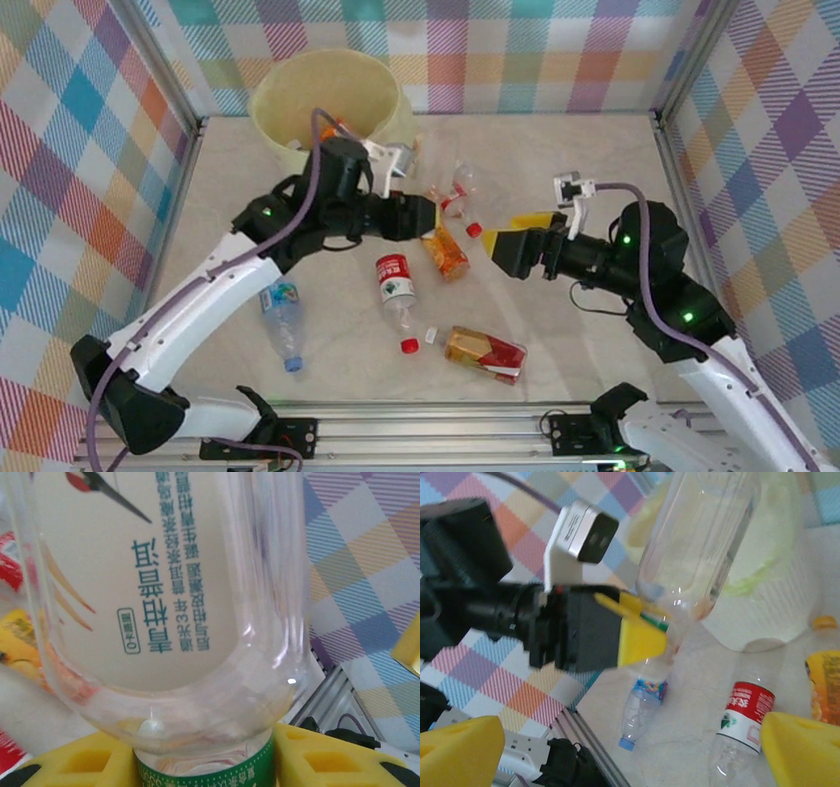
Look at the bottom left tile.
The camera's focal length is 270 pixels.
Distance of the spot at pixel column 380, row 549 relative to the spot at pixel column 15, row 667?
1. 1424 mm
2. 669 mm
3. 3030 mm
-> 2.
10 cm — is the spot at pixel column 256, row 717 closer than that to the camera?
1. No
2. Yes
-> 2.
